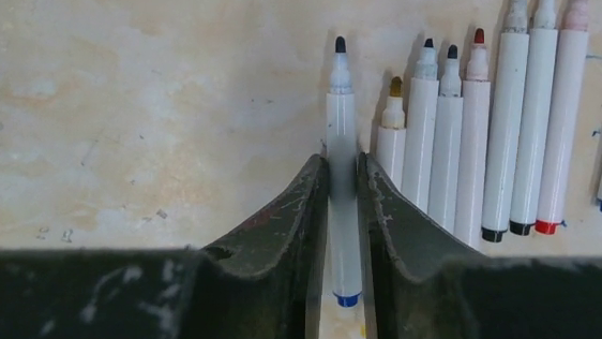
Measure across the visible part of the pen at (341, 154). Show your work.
Actual span ≈ 9.0 cm
Opposite edges: (337, 37), (347, 306)
Span in pixels = √((347 - 337)² + (306 - 37)²) = 269 px
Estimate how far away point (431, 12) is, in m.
0.152
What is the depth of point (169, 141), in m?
0.143
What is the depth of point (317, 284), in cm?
10.8
